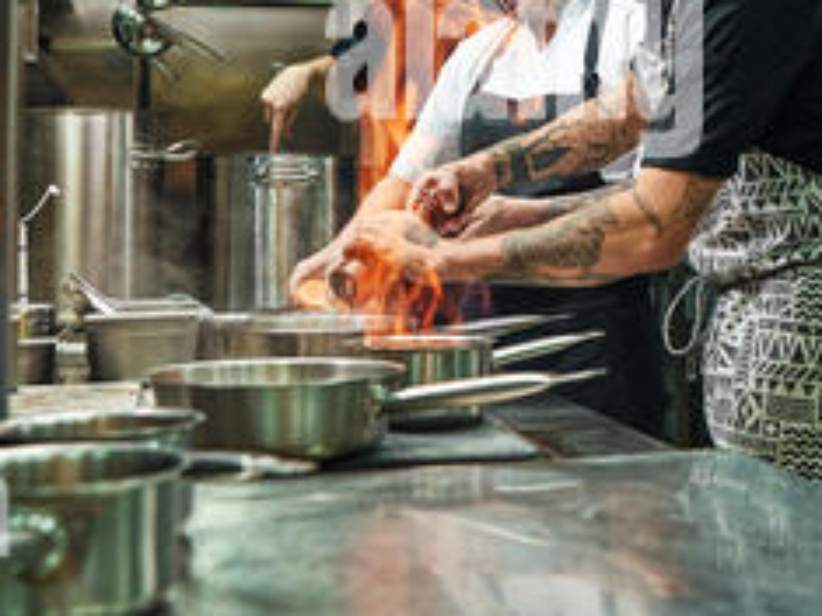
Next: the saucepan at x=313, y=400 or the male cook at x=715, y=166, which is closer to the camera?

saucepan

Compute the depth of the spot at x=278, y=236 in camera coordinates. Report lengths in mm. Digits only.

3432

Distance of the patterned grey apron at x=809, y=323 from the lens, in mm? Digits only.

2326

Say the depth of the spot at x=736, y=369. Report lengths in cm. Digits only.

236.9

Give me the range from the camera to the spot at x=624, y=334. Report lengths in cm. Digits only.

280.0

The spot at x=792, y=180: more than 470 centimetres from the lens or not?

no

